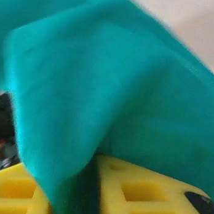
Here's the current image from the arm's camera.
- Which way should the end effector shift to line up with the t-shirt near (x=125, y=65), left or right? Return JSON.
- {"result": "right"}
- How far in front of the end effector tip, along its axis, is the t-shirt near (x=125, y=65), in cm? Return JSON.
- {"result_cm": 1.0}
